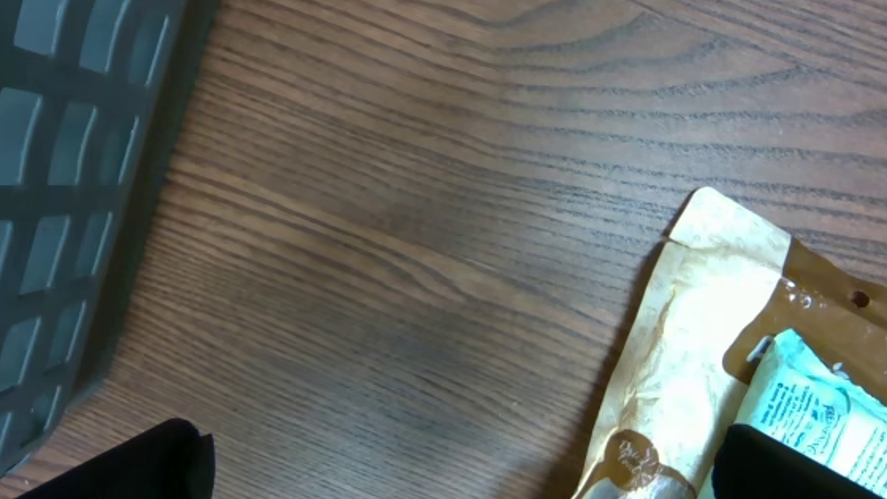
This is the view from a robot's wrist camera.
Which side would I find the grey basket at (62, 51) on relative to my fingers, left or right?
left
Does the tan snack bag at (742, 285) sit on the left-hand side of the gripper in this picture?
no
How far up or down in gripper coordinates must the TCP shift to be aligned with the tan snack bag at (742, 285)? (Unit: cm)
2.3 centimeters down
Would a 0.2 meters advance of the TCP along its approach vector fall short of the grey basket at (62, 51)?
no
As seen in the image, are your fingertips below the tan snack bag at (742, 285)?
yes
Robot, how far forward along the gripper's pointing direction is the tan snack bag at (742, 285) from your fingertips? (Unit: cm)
11.0 centimeters
